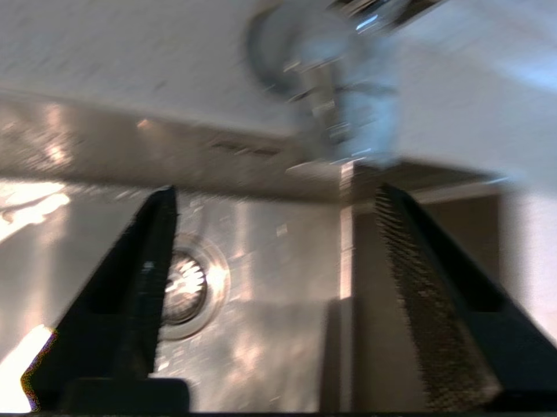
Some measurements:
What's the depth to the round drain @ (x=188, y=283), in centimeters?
approximately 41.4 cm
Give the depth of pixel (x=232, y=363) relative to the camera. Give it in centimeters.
approximately 43.7 cm
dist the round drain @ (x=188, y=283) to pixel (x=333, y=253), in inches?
approximately 8.0 in
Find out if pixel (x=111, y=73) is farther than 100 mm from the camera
yes
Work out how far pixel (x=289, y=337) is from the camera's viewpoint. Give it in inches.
approximately 18.6 in
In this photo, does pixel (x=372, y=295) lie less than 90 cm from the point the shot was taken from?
yes
